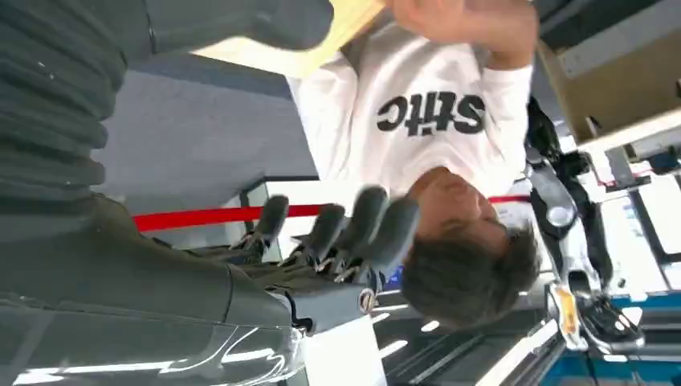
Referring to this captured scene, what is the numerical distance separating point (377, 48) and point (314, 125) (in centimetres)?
17.7

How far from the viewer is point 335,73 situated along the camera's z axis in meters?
0.583

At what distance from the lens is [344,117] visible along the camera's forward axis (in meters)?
0.625

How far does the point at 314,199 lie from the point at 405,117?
332.6cm

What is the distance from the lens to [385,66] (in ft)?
2.014

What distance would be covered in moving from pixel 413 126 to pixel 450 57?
139mm

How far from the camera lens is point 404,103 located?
2.080ft

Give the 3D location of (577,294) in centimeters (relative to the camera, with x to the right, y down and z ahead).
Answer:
(99.4, 41.5, 144.4)

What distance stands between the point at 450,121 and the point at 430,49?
0.439 ft

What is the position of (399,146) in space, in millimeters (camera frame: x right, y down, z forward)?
(109, -91, 646)

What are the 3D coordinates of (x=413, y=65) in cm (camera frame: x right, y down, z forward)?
(13.0, -23.4, 62.2)

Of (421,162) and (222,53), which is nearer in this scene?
(222,53)

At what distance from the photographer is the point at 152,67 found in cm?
160.4

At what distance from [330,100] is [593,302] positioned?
5.450ft

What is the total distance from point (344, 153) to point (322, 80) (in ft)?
0.444

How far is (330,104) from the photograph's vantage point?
606 mm

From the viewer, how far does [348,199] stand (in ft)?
2.180

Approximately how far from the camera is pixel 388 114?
0.636 meters

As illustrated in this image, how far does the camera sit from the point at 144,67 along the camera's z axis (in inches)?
62.34
